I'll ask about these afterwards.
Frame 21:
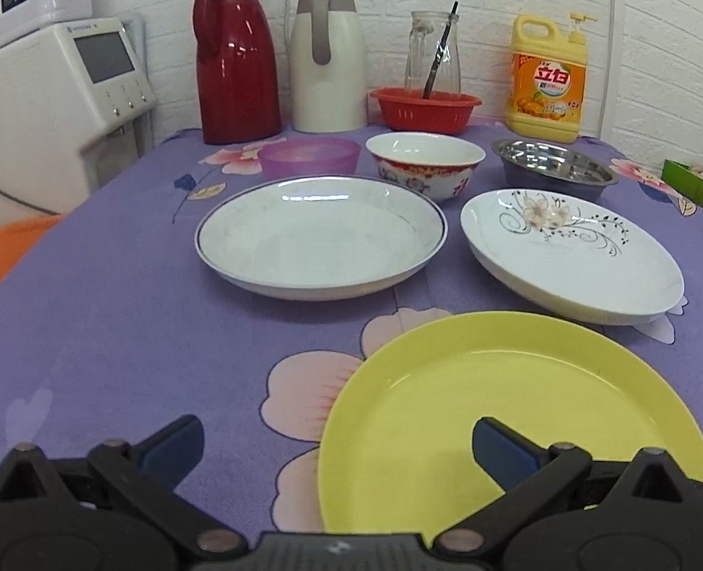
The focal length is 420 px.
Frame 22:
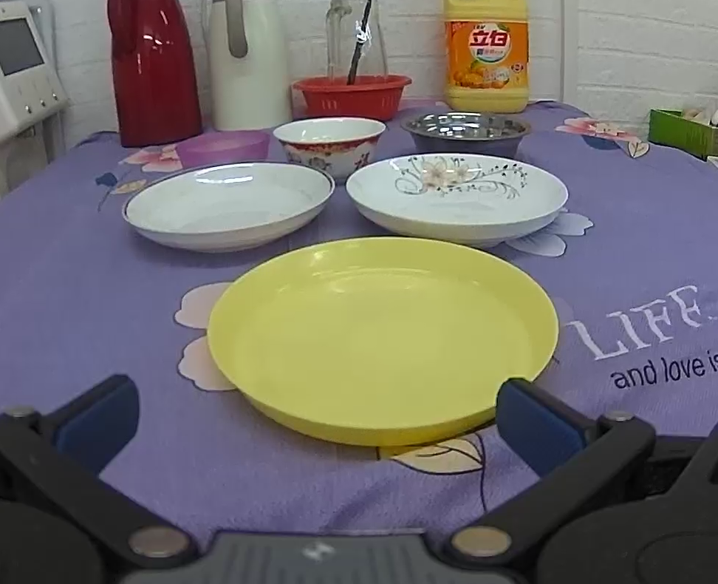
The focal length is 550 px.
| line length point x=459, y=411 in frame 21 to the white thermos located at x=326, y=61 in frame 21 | 546 millimeters |
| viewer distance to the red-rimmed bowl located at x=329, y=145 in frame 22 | 493 millimeters |
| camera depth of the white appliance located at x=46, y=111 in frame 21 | 497 millimeters |
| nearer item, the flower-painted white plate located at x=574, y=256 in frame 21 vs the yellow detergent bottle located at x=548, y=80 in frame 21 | the flower-painted white plate |
